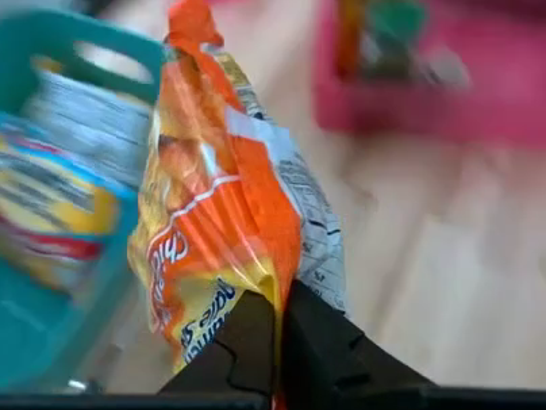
foreground pick, the spot at pixel (131,399) vs the spot at pixel (60,49):
the spot at pixel (131,399)
measured depth of the spot at pixel (184,130):
11.6 cm
the spot at pixel (498,276) vs the spot at pixel (8,378) farther:
the spot at pixel (498,276)
sensor-to-spot at pixel (223,283) distance:
9.7 cm
distance from camera to the spot at pixel (77,176):
28.2 cm
true distance the spot at pixel (8,378) to the spot at pixel (184,130):
28.1 cm
